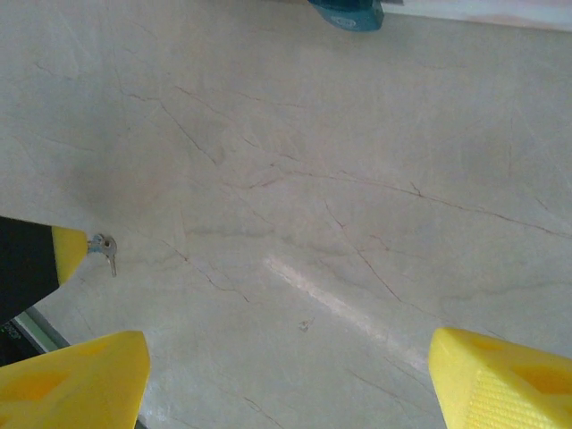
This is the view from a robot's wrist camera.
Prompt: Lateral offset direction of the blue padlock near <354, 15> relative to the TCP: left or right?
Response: That's right.

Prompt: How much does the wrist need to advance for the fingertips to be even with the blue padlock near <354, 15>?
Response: Approximately 7.6 cm.

